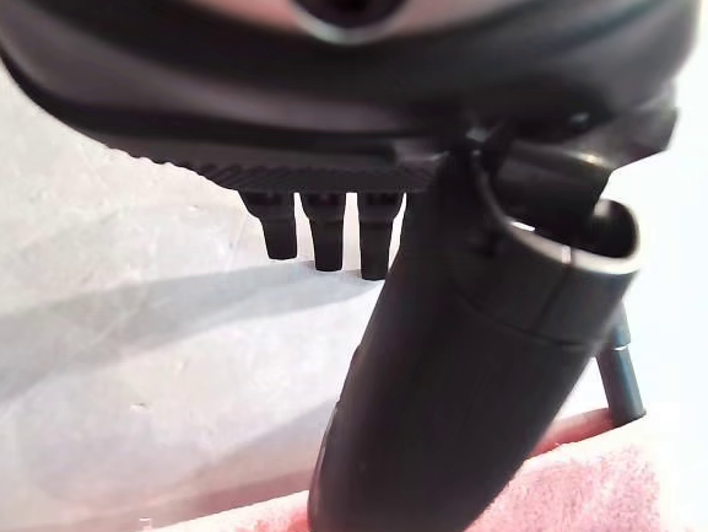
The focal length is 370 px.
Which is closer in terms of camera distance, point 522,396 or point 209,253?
point 522,396

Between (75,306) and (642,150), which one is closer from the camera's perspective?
(642,150)

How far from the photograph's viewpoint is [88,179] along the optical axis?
205 mm

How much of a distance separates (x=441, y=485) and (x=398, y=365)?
0.083 ft

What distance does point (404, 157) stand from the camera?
0.204 feet

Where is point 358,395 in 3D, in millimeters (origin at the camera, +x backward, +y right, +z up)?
(-77, 1, -27)

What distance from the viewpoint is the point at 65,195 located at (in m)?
0.20

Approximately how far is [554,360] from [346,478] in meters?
0.05

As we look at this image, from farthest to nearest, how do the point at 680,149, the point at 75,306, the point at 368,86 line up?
the point at 680,149 → the point at 75,306 → the point at 368,86

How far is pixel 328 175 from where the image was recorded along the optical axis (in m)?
0.08

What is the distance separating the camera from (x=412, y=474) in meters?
0.07

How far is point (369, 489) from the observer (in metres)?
0.08

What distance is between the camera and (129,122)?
0.191 feet

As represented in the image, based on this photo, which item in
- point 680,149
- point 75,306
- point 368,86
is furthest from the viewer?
point 680,149

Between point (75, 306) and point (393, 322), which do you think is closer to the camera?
point (393, 322)

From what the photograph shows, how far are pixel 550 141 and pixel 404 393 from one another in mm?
46

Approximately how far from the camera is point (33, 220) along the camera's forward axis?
199 millimetres

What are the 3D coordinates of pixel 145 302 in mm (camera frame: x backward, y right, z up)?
(-197, -108, -19)

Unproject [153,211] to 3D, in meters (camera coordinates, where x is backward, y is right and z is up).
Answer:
(-0.205, -0.107, 0.029)

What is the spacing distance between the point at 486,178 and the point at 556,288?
1.8cm

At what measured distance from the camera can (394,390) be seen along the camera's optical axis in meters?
0.07

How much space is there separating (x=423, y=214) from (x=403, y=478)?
5.1cm
